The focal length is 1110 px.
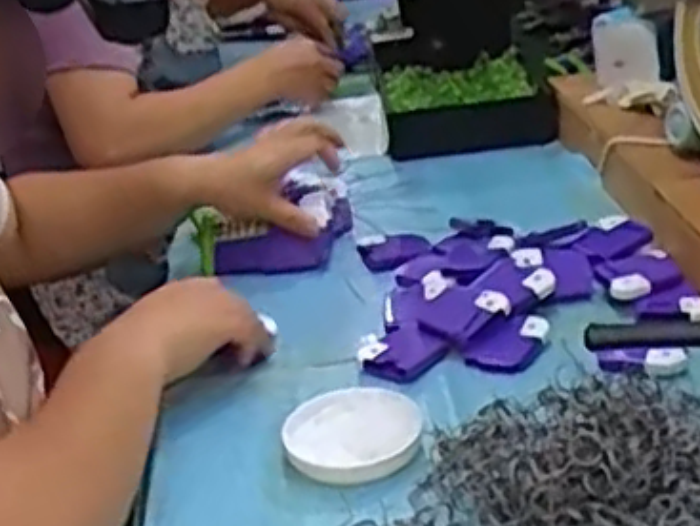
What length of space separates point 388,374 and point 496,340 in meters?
0.085

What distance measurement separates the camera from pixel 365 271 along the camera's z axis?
39.14 inches

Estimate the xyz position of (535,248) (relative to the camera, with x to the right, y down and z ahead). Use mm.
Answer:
(152, -12, 912)

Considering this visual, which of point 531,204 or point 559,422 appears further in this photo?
point 531,204

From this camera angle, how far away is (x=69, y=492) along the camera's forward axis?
605mm

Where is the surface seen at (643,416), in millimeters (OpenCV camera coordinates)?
(167, 87, 627)

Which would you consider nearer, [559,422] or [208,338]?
[559,422]

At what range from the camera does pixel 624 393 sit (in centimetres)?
64.1

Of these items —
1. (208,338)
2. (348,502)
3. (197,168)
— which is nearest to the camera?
(348,502)

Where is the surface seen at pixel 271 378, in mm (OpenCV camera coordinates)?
(-59, 87, 839)

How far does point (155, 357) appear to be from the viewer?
0.758 meters

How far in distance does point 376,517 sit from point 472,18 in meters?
0.897

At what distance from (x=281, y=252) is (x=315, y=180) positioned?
8.1cm

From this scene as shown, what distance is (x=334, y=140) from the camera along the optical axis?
1009 mm

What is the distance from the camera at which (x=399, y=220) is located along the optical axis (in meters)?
1.085

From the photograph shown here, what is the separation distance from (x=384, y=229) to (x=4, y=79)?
0.412 metres

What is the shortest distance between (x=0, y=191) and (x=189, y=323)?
0.946 feet

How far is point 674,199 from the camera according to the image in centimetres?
92.7

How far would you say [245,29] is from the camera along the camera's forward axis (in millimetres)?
1807

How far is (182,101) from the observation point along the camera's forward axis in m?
1.339

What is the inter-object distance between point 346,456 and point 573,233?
332mm

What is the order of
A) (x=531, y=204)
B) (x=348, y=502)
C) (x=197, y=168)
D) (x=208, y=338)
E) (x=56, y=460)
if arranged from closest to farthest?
(x=56, y=460) → (x=348, y=502) → (x=208, y=338) → (x=197, y=168) → (x=531, y=204)

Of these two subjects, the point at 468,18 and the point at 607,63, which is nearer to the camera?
the point at 607,63
